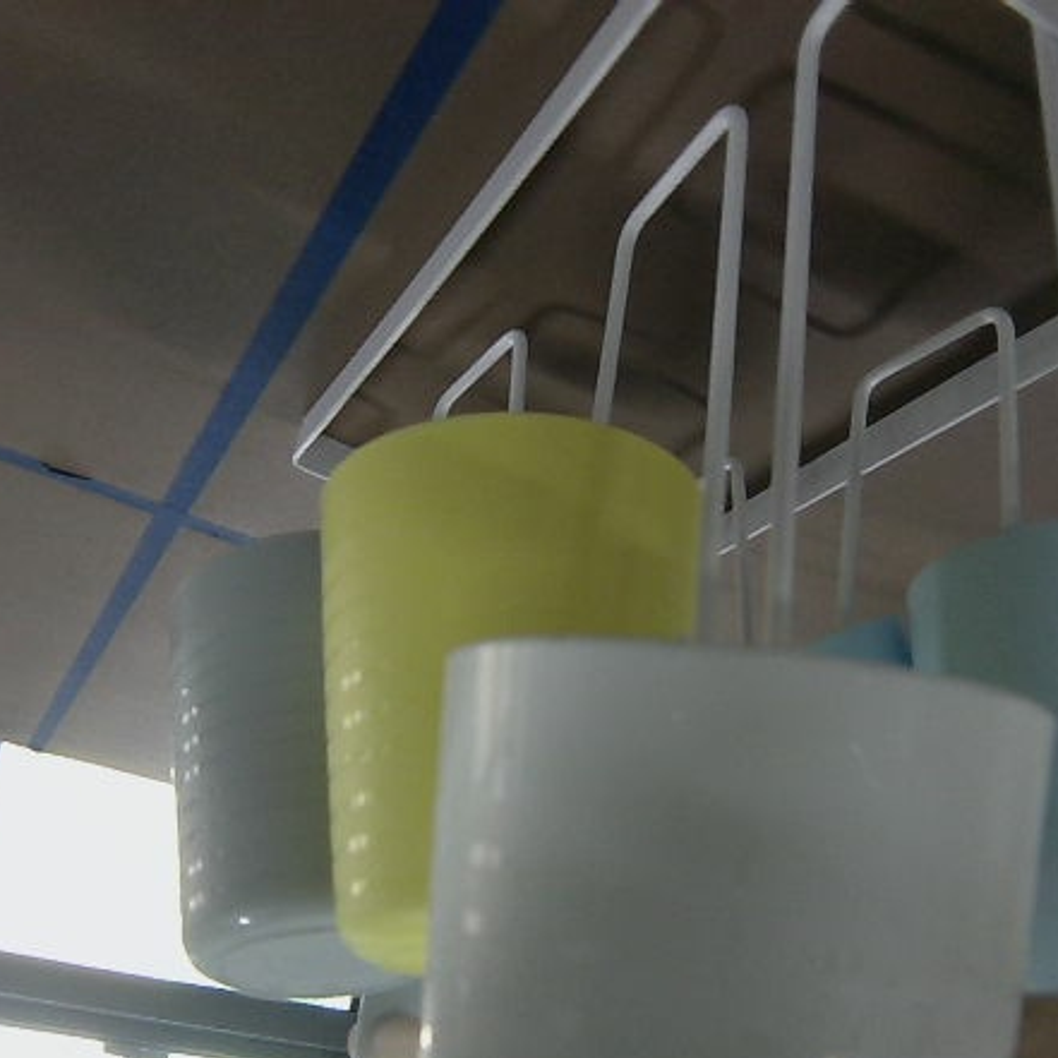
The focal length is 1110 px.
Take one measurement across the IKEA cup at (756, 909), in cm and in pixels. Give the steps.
Real size ≈ 6.1 cm
Endpoints: (435, 889), (1024, 927)
Size in the image = sqrt((1024 - 435)^2 + (927 - 889)^2) = 590 px
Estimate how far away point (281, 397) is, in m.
0.331
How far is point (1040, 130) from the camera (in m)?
0.216
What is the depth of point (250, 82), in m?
0.231
